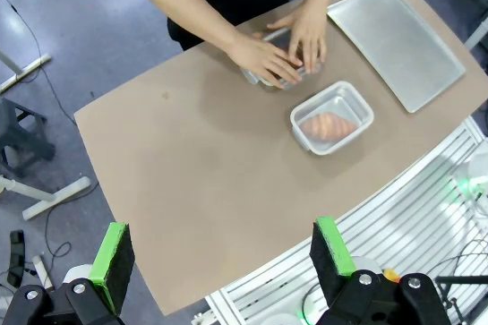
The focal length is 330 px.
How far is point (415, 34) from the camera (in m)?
0.874
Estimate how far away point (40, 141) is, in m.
1.671
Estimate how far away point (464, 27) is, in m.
1.914
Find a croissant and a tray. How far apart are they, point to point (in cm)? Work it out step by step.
Croissant: at (325, 126), depth ≈ 77.9 cm
Tray: at (405, 50), depth ≈ 85.7 cm
Offset in the image plane ≈ 38.3 cm
Depth offset = 85.7 - 77.9 = 7.8 cm
Total distance = √(offset in the image plane² + depth offset²) = √(38.3² + 7.8²) = 39.1 cm
